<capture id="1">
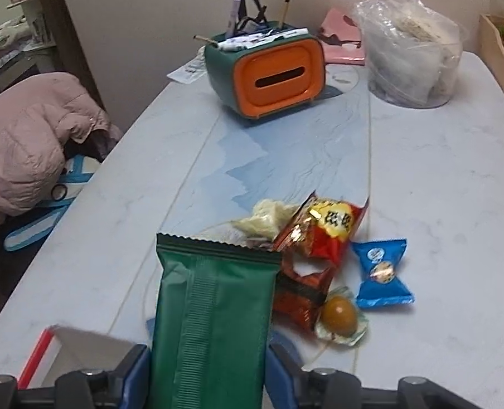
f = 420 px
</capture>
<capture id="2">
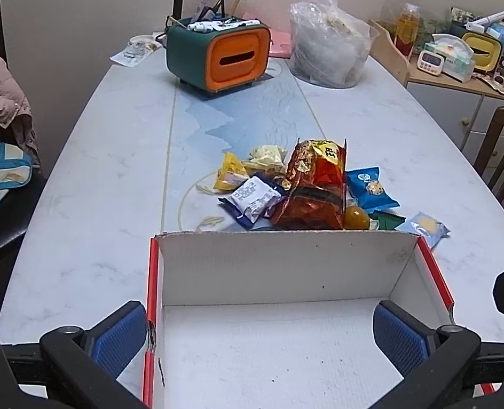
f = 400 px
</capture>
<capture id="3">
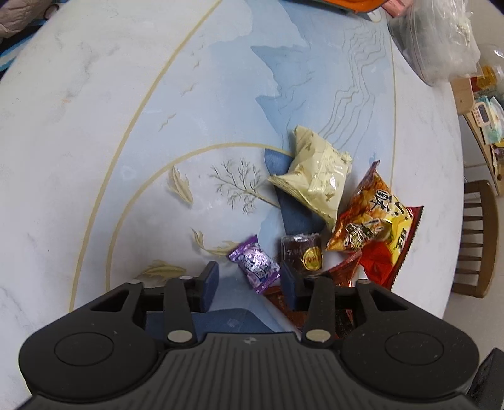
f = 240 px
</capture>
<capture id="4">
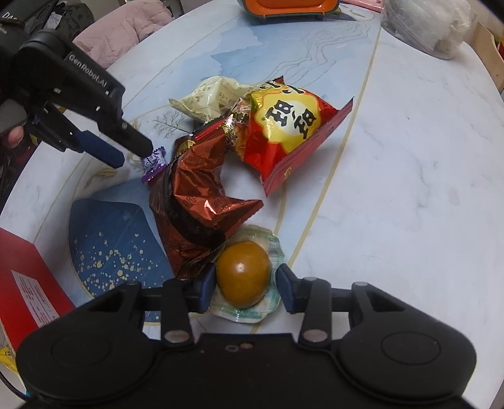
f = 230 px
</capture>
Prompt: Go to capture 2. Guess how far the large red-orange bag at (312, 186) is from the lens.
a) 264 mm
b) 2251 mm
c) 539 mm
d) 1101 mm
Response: c)

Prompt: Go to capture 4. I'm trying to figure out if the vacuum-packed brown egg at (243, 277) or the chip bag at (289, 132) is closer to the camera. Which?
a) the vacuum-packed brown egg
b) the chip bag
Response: a)

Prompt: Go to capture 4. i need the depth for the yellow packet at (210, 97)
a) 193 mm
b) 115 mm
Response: a)

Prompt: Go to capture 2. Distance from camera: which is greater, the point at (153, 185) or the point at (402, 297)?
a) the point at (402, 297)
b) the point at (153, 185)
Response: b)

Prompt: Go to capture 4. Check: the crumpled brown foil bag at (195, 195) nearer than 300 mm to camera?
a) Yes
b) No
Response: a)

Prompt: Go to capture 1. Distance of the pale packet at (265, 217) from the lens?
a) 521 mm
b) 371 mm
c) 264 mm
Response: a)

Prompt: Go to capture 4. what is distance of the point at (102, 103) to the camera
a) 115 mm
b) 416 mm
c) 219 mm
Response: a)

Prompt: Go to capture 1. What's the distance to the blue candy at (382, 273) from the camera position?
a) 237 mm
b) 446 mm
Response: b)

